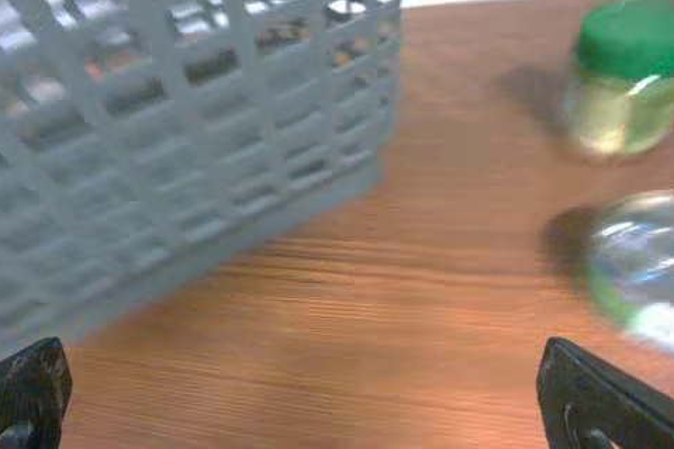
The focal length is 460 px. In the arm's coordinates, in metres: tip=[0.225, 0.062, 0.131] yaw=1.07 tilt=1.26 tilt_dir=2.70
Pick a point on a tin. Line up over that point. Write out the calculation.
Tin: pixel (669, 273)
Going straight down, the gripper lands: below the picture
Error right in the picture: about 0.152 m
Error up in the picture: about 0.088 m
Picture right, in the arm's axes = (cos(yaw), sin(yaw)) = (cos(1.07), sin(1.07)) = (0.480, 0.877)
Picture up, in the arm's axes = (-sin(yaw), cos(yaw)) = (-0.877, 0.480)
Move = error right * picture right + error up * picture up = 0.152 * (0.480, 0.877) + 0.088 * (-0.877, 0.480) = (-0.004, 0.176) m
New position = tip + move = (0.225, 0.062) + (-0.004, 0.176) = (0.221, 0.238) m
Length of the move = sqrt((-0.004)^2 + 0.176^2) = 0.176 m
Lined up before moving (within 0.02 m)? 0.176 >= 0.02, so no
